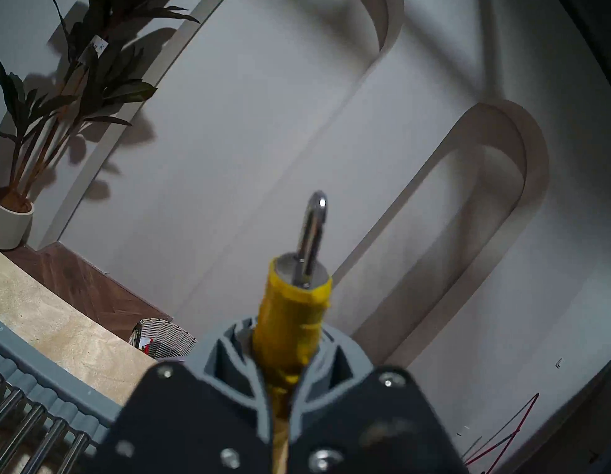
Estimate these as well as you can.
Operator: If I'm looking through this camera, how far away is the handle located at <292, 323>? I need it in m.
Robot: 0.082 m
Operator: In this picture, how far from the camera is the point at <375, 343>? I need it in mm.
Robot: 1956 mm
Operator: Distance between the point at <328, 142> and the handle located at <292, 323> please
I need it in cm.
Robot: 139.9 cm
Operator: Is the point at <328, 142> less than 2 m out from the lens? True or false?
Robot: True
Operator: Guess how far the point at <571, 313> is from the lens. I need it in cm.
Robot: 228.8 cm
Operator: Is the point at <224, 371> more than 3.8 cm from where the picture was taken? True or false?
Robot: True
